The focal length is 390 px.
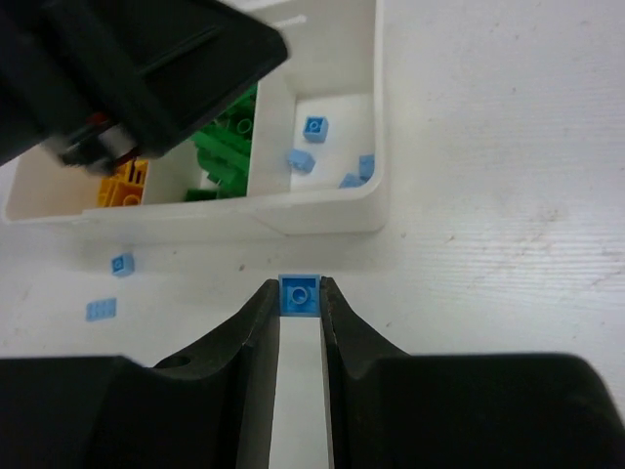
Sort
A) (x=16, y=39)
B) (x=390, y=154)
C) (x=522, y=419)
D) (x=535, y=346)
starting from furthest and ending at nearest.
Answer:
1. (x=390, y=154)
2. (x=535, y=346)
3. (x=16, y=39)
4. (x=522, y=419)

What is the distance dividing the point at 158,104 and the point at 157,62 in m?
0.016

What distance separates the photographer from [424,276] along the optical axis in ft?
0.854

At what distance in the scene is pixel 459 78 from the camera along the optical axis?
0.288 metres

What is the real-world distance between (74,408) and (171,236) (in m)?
0.285

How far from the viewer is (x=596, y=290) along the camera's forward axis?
8.87 inches

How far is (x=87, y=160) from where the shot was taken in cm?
12.6

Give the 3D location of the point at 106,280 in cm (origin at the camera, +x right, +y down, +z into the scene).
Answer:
(-19.2, 4.0, 35.4)

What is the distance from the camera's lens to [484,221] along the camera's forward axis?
0.840 feet

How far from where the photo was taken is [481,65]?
0.933 ft

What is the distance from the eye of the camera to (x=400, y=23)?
1.043ft

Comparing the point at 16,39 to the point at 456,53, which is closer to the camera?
the point at 16,39

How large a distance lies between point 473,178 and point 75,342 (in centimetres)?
36.4

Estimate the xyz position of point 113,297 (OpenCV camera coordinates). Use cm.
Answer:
(-18.1, 5.4, 34.6)

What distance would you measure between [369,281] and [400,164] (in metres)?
0.090

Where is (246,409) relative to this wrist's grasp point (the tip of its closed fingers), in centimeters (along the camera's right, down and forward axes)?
(-0.7, 1.1, -8.1)

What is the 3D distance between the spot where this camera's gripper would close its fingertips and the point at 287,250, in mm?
151

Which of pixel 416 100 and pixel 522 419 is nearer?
pixel 522 419

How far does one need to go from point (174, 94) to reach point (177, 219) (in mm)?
117

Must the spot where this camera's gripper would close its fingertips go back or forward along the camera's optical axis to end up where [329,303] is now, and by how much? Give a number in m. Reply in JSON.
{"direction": "back", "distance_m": 0.037}

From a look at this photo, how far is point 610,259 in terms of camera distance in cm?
22.7

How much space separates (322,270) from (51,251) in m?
0.293

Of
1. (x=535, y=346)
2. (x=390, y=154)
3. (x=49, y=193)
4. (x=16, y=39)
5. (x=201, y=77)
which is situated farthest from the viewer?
(x=49, y=193)

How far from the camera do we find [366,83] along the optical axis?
0.302m

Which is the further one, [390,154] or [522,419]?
[390,154]

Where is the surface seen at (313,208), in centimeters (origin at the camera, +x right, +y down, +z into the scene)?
(0.0, -1.6, 21.2)

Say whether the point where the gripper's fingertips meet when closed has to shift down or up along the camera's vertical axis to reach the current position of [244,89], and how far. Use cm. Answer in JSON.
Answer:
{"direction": "up", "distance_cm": 7.8}
